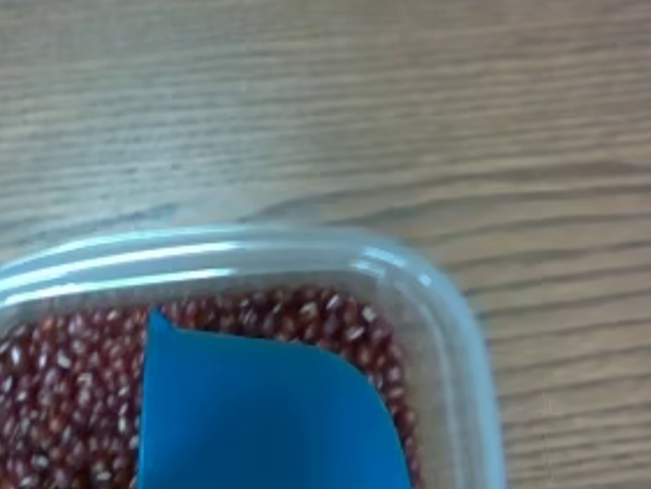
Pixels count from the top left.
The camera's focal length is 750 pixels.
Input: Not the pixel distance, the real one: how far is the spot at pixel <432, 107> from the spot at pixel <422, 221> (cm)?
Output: 4.3cm
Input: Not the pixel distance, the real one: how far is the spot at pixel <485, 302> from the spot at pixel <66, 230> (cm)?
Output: 15.5cm
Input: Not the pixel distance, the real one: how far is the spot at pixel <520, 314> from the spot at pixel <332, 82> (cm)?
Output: 10.9cm
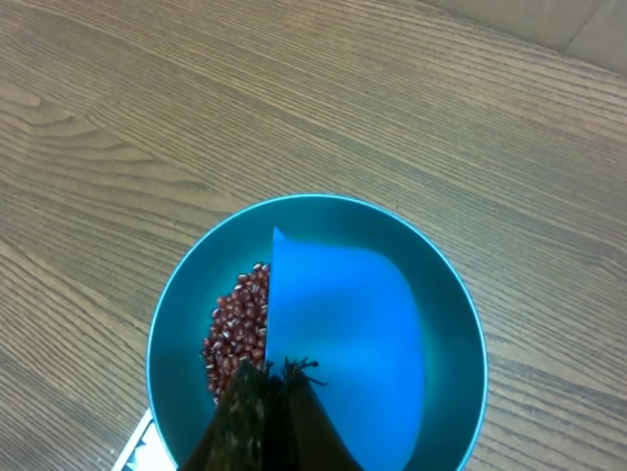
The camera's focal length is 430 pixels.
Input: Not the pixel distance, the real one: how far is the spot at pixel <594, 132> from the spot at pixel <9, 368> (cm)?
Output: 49.9cm
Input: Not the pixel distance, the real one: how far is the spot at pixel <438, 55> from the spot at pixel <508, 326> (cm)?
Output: 23.8cm
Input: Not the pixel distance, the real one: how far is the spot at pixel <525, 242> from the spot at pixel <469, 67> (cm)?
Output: 16.3cm
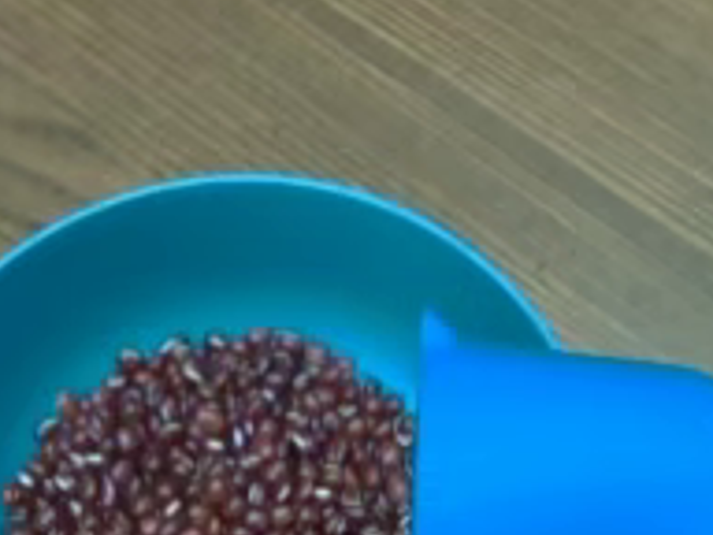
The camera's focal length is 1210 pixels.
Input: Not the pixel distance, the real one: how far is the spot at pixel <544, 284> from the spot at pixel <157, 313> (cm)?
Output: 13.3cm
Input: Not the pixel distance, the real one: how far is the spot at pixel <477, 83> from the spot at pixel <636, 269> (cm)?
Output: 8.7cm
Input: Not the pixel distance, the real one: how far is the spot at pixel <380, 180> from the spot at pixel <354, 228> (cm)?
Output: 11.2cm
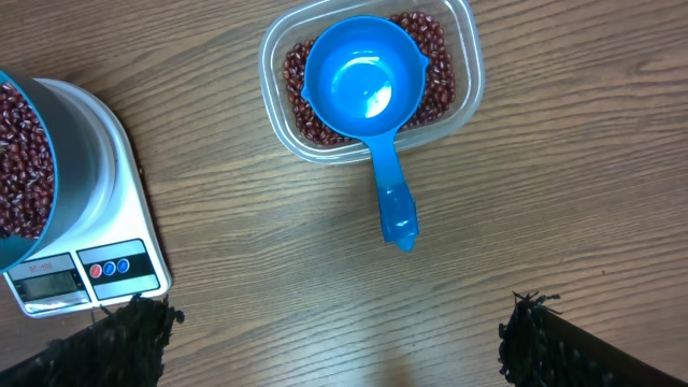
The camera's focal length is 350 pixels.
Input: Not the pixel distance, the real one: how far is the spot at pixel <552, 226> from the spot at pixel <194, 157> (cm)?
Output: 35.4cm
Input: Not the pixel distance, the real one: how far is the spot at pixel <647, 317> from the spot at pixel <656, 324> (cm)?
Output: 1.1cm
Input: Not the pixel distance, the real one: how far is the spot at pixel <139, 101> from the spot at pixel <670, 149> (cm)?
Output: 50.4cm
